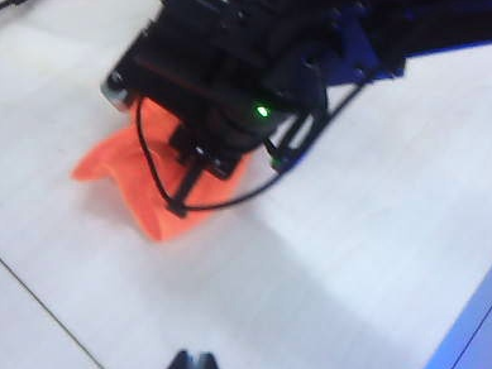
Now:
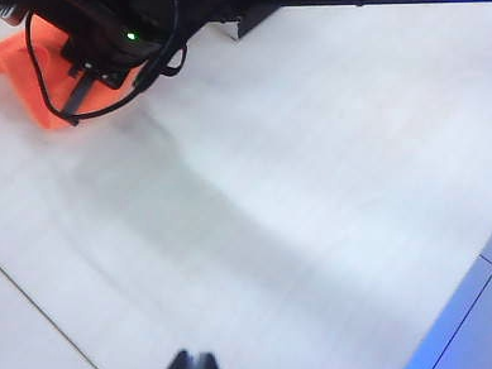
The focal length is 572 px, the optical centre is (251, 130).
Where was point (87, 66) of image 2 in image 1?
moved
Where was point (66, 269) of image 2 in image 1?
[79, 277]
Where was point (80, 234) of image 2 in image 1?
[93, 241]
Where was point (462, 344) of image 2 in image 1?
[476, 354]
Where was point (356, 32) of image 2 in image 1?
hidden
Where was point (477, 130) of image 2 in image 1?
[491, 140]
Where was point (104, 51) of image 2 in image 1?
moved
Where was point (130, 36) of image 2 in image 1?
moved
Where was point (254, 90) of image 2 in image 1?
hidden
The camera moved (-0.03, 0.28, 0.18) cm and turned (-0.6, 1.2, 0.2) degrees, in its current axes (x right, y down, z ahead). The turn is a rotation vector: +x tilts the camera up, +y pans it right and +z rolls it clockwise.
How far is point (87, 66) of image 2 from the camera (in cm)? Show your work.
Same point in image 1: it moved, so can't triangulate
Depth ≈ 49.3 cm
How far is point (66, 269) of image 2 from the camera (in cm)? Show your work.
Same point in image 1: (79, 277)
Lens distortion: small
Corrected for the turn = (79, 277) rotated by (0.6, -1.2, -0.2) degrees = (67, 272)
Parallax in y = 272 - 269 = 3 px, too small to triangulate
Depth ≈ 47.8 cm
